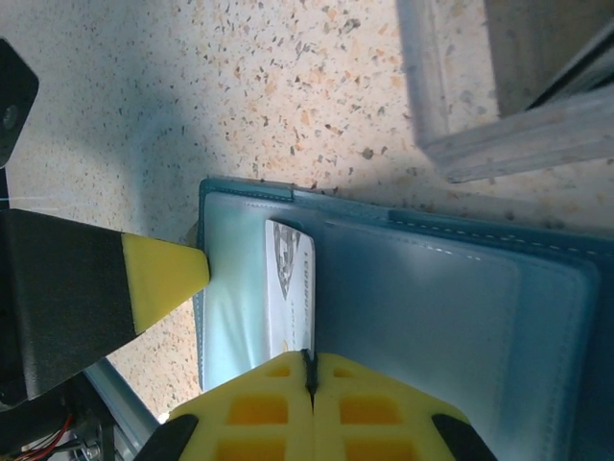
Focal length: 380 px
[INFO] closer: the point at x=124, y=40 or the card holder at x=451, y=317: the card holder at x=451, y=317
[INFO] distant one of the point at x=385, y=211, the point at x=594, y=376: the point at x=385, y=211
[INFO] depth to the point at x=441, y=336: 9.6 centimeters
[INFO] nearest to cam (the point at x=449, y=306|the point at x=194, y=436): the point at x=194, y=436
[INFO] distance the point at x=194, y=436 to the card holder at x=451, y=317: 6.5 centimeters
